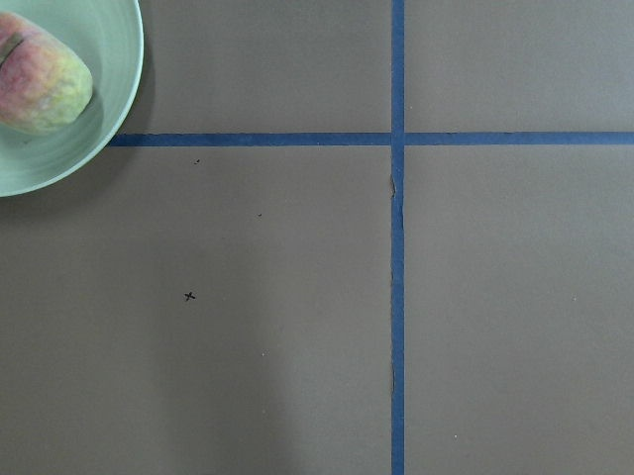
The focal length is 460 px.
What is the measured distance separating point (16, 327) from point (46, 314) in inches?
1.02

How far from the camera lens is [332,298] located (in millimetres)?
368

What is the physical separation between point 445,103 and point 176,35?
8.65 inches

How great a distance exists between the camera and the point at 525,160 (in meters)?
0.368

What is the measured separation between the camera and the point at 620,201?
0.370 meters

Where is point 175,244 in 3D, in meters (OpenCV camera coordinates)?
(-0.114, 0.007, 0.365)

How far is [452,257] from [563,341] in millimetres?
114

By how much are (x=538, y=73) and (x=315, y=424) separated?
0.334 m

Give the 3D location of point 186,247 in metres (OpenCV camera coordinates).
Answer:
(-0.105, 0.009, 0.366)

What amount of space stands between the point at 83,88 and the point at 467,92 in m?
0.288

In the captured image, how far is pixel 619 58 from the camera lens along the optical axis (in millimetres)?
367

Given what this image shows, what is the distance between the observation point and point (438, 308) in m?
0.370

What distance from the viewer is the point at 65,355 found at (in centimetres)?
36.6

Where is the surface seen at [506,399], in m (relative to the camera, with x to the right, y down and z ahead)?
(0.153, 0.133, 0.372)

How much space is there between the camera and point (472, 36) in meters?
0.365

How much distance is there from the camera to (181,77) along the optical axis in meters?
0.363

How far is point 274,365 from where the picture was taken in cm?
36.9

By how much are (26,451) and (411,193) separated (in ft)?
1.225
